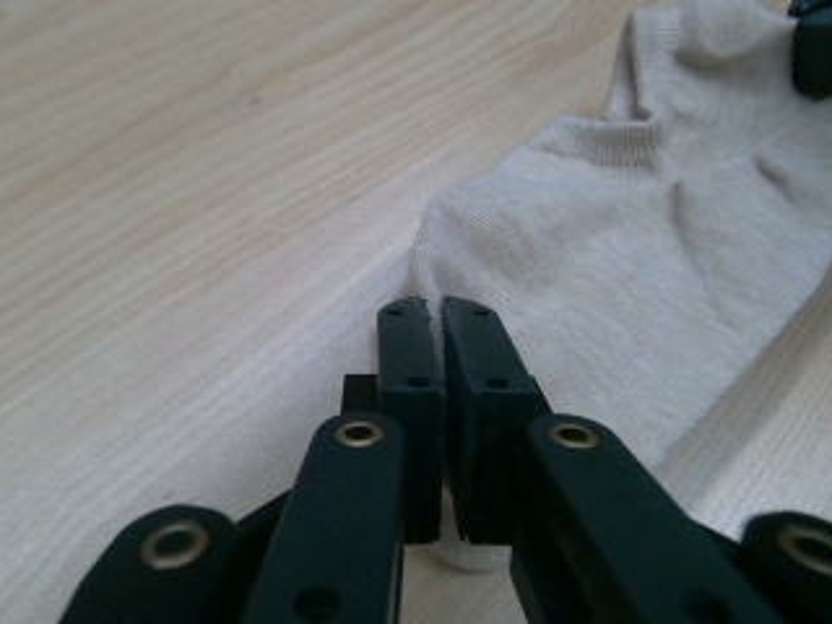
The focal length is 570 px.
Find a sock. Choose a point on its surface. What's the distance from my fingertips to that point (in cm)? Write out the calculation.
Where the fingertips would meet: at (425, 349), depth ≈ 11.4 cm
Sock: at (643, 240), depth ≈ 14.6 cm
Ahead = object depth − fingertip depth = 14.6 − 11.4 = 3.2 cm
Right of the fingertips ≈ 6.0 cm
Down from the fingertips ≈ -2.6 cm
Total distance = √(ahead² + right² + down²) = √(3.2² + 6.0² + (-2.6)²) = 7.3 cm
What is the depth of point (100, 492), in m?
0.14
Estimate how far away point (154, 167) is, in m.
0.19
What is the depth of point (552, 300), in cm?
13.2
